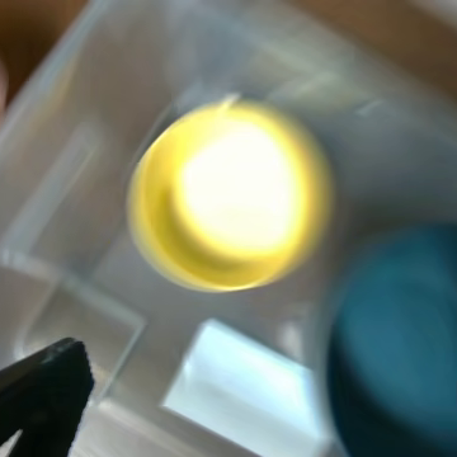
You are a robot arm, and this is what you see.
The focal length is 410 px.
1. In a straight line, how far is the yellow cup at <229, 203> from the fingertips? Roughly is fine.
Around 9 in to the yellow cup at <229, 203>.
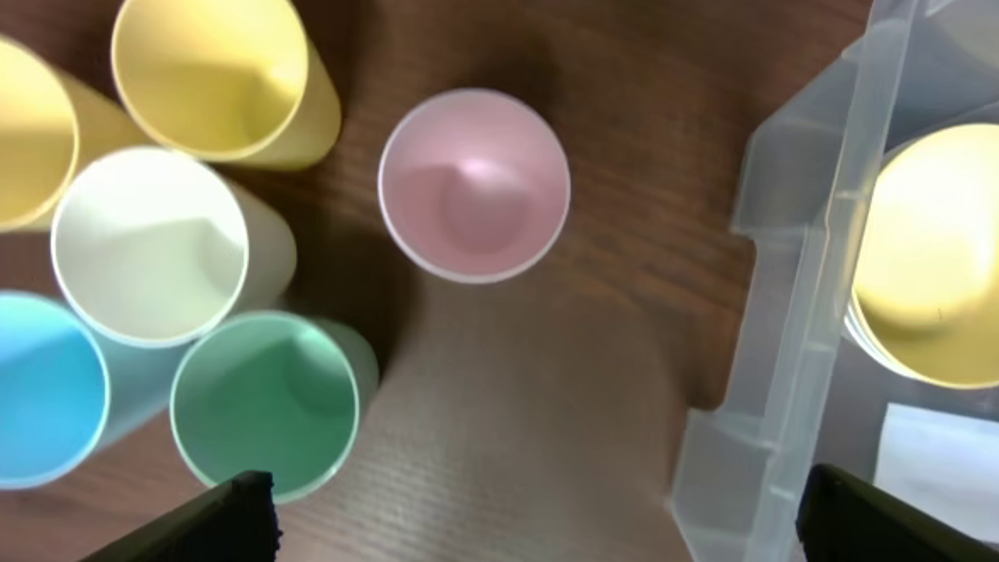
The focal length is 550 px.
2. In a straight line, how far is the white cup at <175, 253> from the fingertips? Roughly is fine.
Around 10 in to the white cup at <175, 253>.
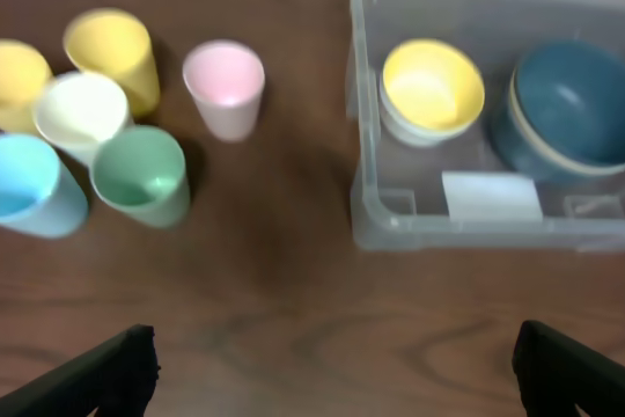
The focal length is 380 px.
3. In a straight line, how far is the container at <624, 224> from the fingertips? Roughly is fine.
Around 14 in to the container at <624, 224>.
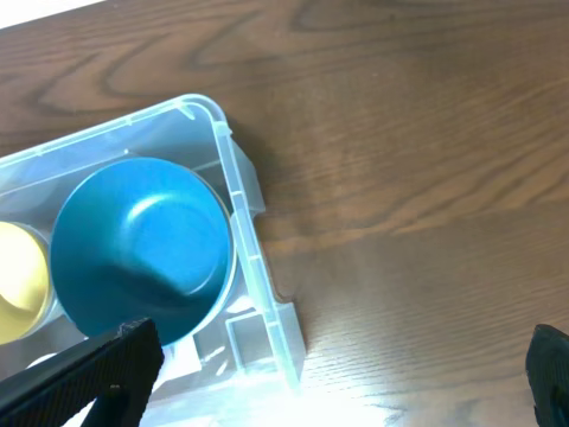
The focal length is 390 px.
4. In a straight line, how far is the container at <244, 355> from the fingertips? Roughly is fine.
Around 14 in to the container at <244, 355>.
